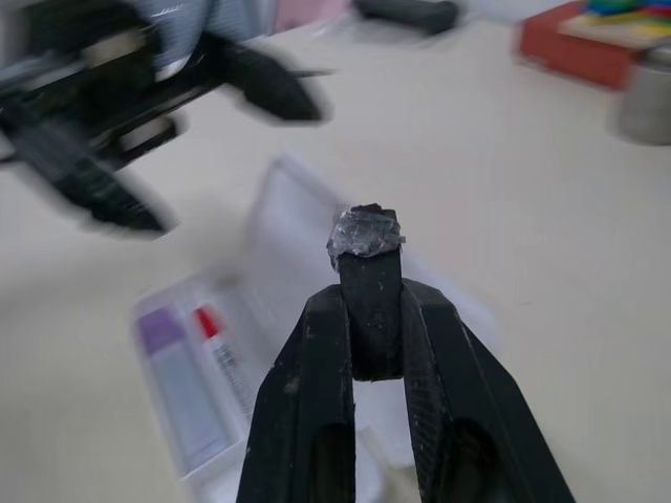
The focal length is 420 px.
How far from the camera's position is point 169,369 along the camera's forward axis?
0.844 ft

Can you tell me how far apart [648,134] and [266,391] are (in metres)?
0.47

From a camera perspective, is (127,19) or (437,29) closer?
(127,19)

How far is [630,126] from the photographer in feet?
1.30

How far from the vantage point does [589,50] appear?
470 millimetres

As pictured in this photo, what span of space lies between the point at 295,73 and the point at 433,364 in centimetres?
14.1

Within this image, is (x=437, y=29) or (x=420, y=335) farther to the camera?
(x=437, y=29)

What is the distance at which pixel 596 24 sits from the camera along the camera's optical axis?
476mm

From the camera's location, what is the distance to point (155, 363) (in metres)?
0.26

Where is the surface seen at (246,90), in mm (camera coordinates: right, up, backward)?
(-36, 70, -179)

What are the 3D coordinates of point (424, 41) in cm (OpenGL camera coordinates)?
(14.0, 31.4, -61.3)

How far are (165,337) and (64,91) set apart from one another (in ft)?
0.55

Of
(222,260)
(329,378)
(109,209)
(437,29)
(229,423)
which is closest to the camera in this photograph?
(329,378)

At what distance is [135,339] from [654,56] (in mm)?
489

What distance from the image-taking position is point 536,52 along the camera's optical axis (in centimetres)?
52.5

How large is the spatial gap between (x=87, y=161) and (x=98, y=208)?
0.02m

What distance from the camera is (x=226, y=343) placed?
26.8 centimetres

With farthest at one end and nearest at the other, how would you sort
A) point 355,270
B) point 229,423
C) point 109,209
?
point 229,423
point 109,209
point 355,270

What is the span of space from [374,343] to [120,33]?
0.16 metres

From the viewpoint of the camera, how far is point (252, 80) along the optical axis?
0.17m

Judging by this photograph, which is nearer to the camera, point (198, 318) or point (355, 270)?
point (355, 270)

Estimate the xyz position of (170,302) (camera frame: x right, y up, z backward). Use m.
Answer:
(-0.115, -0.037, -0.296)

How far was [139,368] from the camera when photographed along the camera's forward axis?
0.26m
